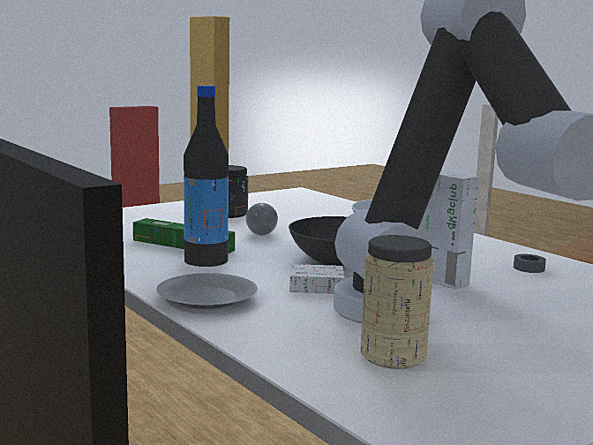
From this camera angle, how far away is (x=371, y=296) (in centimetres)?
86.8

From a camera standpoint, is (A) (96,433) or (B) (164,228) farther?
(B) (164,228)

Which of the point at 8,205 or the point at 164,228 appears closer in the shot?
the point at 8,205

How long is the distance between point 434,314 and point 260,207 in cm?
50.2

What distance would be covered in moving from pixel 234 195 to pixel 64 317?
3.999 ft

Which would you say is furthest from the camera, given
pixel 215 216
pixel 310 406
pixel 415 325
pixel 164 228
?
pixel 164 228

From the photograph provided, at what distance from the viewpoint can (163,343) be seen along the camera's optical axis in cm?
285.5

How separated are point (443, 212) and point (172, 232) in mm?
500

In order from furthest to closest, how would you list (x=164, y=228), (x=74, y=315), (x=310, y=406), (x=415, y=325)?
(x=164, y=228), (x=415, y=325), (x=310, y=406), (x=74, y=315)

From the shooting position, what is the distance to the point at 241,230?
150.9cm

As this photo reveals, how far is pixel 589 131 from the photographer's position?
2.699ft

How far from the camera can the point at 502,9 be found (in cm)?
96.9

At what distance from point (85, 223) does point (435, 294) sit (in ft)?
2.835

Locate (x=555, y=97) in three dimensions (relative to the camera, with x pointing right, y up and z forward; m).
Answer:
(0.305, 0.147, 0.881)

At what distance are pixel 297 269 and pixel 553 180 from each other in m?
0.459

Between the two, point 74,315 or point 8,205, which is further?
point 8,205

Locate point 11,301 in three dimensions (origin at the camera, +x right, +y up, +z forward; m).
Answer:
(-0.184, -0.051, 0.471)

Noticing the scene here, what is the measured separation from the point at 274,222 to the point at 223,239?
214 millimetres

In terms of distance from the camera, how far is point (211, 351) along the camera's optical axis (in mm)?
934

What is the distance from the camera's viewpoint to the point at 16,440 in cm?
50.2

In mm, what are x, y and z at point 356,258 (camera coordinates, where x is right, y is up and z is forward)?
(81, -49, 1013)

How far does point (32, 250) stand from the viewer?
0.422 meters

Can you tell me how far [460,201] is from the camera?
1.143 metres
